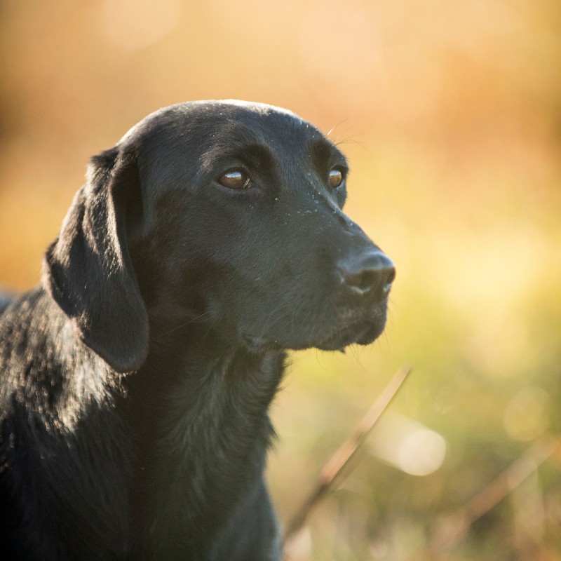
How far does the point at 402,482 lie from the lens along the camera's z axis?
403 centimetres

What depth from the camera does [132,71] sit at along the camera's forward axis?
1048 centimetres

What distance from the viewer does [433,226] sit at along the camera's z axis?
240 inches

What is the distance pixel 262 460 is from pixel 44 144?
781 centimetres

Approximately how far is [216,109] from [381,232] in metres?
3.84

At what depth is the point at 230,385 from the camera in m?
2.53

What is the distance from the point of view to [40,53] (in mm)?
10461

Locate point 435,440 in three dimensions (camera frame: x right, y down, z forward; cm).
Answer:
(97, 100, 412)

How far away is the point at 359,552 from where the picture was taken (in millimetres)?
3479

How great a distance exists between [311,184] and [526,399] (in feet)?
8.46

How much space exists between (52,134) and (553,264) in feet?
23.2

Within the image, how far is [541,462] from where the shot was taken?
3598 millimetres

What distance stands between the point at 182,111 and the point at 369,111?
5489 mm

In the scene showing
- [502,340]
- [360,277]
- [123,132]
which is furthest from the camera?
[123,132]

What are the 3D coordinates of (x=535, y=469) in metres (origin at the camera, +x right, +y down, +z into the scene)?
(1.39, 1.03, 3.61)

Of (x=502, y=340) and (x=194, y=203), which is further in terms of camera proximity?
(x=502, y=340)

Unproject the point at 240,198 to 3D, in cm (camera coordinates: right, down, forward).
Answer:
(-14, -29, 234)

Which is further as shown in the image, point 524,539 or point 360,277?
point 524,539

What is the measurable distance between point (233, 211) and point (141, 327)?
517 millimetres

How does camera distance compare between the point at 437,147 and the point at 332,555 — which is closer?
the point at 332,555

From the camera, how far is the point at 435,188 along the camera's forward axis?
6492 mm

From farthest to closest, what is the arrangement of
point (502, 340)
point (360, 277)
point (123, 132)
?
1. point (123, 132)
2. point (502, 340)
3. point (360, 277)

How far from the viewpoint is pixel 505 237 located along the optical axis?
5.77 m
